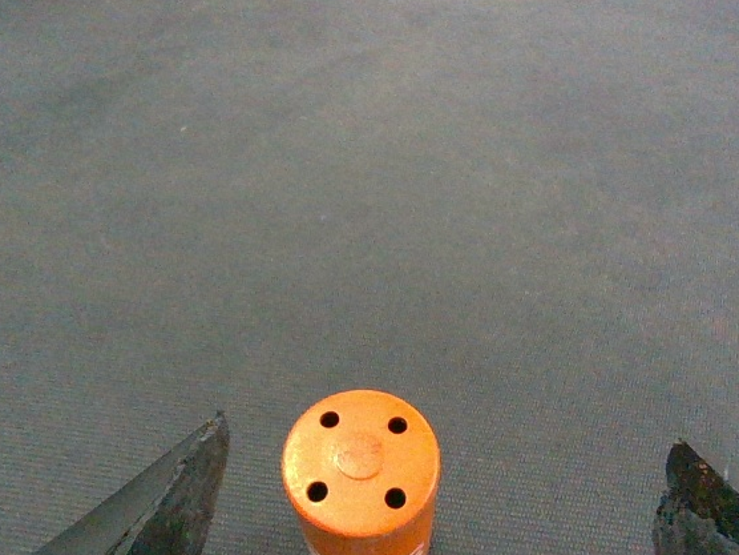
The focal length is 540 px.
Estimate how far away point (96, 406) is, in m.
0.258
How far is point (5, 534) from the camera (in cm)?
21.6
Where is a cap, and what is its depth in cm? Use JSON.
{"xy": [359, 487], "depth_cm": 14.5}
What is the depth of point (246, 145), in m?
0.444
